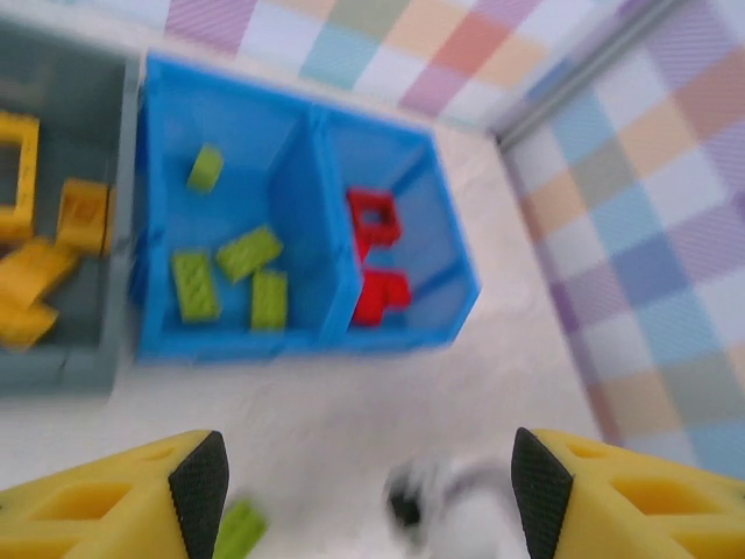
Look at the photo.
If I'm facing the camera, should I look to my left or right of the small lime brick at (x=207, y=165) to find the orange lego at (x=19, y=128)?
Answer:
right
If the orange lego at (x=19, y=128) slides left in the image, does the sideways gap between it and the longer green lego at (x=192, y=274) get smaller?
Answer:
no
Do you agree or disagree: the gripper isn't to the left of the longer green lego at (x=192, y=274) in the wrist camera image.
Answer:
agree
